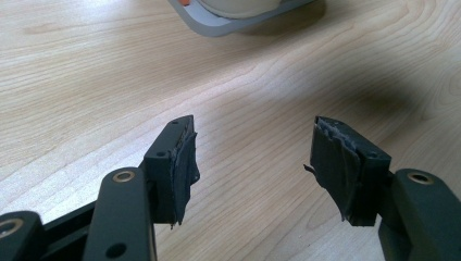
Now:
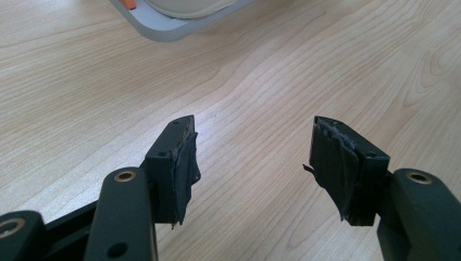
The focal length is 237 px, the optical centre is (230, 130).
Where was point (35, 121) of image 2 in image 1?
[98, 89]
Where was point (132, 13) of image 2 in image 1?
[185, 9]
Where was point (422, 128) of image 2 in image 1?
[438, 141]
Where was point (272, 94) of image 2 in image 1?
[300, 92]
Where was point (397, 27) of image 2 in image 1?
[419, 48]
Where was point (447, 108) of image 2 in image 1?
out of view
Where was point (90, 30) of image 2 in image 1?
[148, 20]
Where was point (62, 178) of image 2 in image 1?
[117, 140]
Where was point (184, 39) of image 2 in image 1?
[226, 36]
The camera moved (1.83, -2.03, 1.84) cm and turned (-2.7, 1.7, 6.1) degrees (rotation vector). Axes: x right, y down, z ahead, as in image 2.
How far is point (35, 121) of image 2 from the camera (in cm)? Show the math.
Same point in image 1: (98, 89)
Lens distortion: small
Without the rotation = (98, 89) rotated by (2.7, -1.7, -6.1) degrees = (83, 92)
Disparity in x = 83 - 35 = 48 px
Pixels from centre = 83 - 230 = -147 px
Depth = (focal length * move right - pixels from centre * move ahead) / disparity = (237 * 1.83 - (-147) * 1.84) / 48 = (433.71 - (-270.48)) / 48 = 704.19 / 48 = 14.7 cm
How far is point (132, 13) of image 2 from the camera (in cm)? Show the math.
Same point in image 1: (185, 9)
Lens distortion: small
Without the rotation = (185, 9) rotated by (2.7, -1.7, -6.1) degrees = (163, 0)
Disparity in x = 163 - 132 = 31 px
Pixels from centre = 163 - 230 = -67 px
Depth = (focal length * move right - pixels from centre * move ahead) / disparity = (237 * 1.83 - (-67) * 1.84) / 31 = (433.71 - (-123.28)) / 31 = 556.99 / 31 = 18.0 cm
